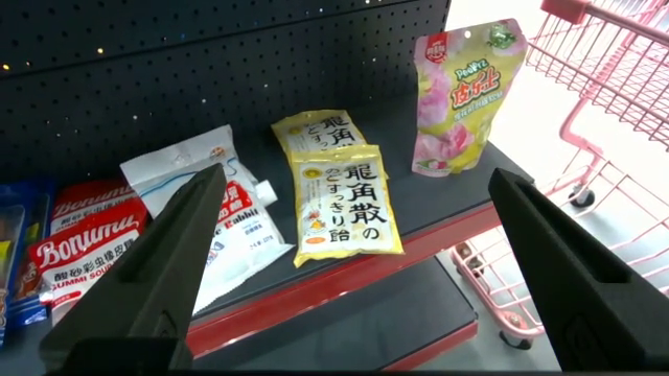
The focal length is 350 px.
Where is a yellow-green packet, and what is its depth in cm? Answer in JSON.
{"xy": [347, 228], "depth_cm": 42.3}
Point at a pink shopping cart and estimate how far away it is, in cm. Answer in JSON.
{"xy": [600, 43], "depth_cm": 45.4}
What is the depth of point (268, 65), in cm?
51.6
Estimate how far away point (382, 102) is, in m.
0.645
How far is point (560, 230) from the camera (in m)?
0.095
